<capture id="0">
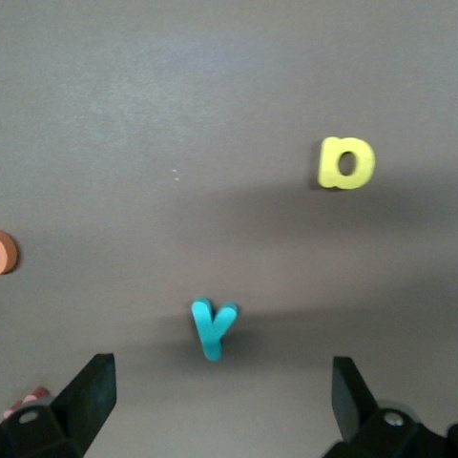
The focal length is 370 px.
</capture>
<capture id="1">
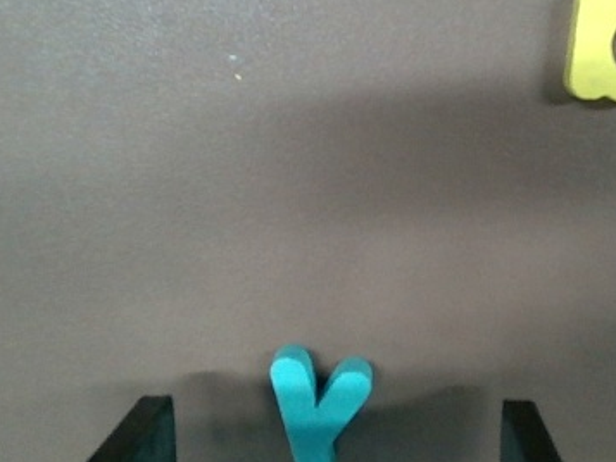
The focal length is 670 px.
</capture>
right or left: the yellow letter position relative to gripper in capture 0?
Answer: Right.
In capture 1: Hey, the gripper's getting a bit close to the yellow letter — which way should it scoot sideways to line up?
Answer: Right.
